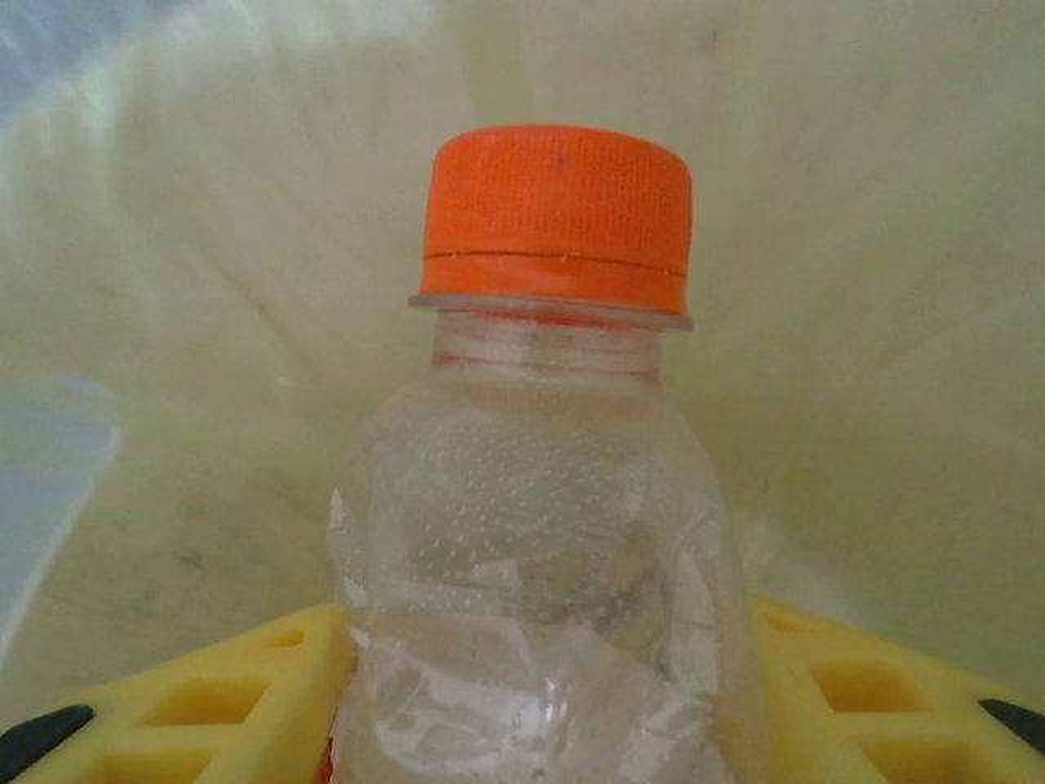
Prompt: The orange cap at (542, 211): how wide? Reply in plain English.
Response: My estimate is 20 millimeters.

Prompt: How long is it, the orange cap at (542, 211)? Reply in plain English.
Response: Around 34 millimeters, longest side.

